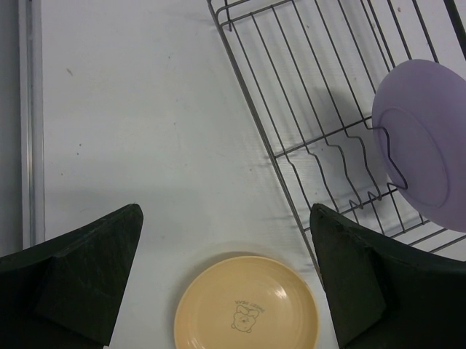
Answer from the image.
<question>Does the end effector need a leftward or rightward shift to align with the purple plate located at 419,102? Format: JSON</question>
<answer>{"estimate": "right"}</answer>
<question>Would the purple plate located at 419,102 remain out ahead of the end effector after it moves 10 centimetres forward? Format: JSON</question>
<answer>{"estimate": true}</answer>
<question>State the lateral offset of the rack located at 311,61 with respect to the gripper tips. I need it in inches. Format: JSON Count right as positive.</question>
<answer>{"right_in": 4.6}</answer>
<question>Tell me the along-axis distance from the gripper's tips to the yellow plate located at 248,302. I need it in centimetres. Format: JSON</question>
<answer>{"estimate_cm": 3.7}</answer>
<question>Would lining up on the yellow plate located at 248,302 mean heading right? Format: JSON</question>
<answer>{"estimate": true}</answer>
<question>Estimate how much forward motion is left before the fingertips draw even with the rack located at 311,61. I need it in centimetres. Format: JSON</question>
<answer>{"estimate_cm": 30.6}</answer>
